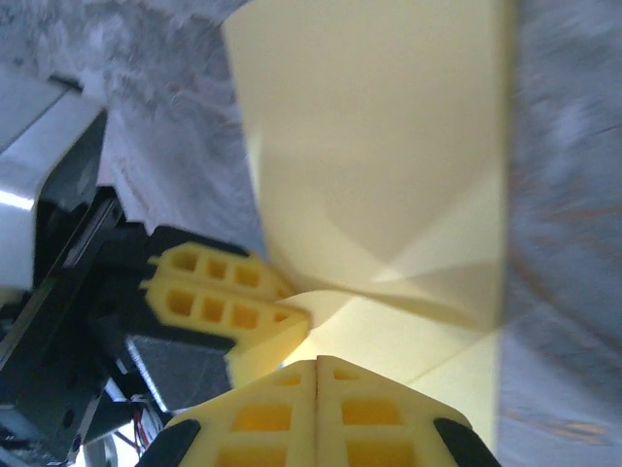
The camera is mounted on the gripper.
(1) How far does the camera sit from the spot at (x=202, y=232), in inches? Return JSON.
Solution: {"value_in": 8.7}
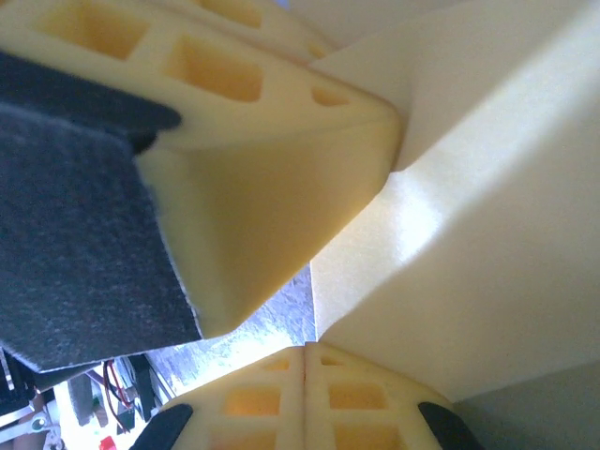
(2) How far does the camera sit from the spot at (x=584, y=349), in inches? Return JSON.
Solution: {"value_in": 1.9}
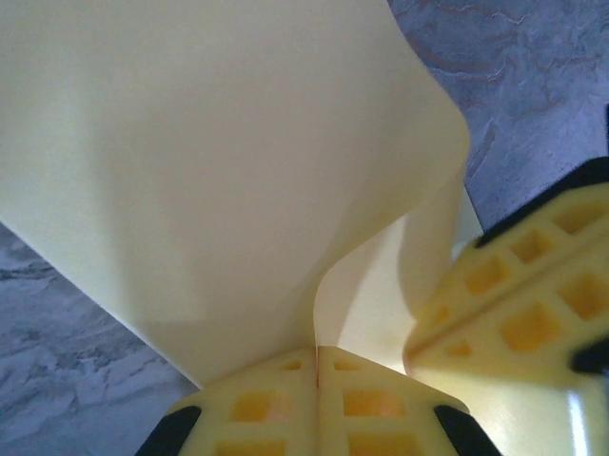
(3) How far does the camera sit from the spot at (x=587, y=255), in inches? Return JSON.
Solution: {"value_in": 2.9}
